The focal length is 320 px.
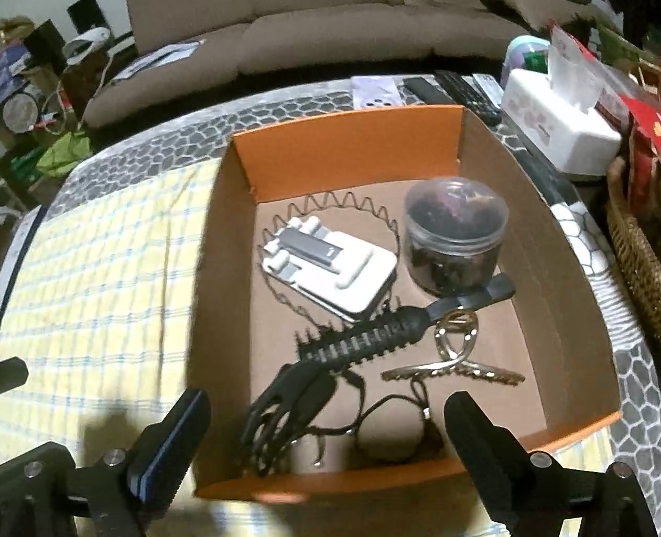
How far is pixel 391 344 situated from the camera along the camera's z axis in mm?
238

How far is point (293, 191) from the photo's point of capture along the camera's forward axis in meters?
0.34

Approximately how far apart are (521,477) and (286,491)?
111 millimetres

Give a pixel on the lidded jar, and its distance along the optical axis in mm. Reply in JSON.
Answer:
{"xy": [453, 231], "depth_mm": 218}

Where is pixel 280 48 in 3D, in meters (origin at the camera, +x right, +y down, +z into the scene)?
(-0.148, -0.682, 0.818)

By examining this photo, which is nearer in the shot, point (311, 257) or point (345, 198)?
point (311, 257)

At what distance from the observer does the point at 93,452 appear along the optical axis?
20.7 centimetres

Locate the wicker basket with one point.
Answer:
(649,289)

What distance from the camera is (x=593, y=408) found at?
0.14 metres

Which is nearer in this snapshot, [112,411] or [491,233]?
[491,233]

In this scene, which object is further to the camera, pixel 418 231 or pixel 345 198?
pixel 345 198

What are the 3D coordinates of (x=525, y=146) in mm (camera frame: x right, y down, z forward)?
(265, -174, 363)

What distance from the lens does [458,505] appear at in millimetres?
169

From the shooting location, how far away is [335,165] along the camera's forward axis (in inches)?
12.76

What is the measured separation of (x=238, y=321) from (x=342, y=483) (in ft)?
0.49

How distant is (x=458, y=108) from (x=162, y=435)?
33.6 centimetres

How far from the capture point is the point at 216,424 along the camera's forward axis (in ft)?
0.55

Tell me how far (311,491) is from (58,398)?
0.32 metres

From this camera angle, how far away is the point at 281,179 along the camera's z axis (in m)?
0.33
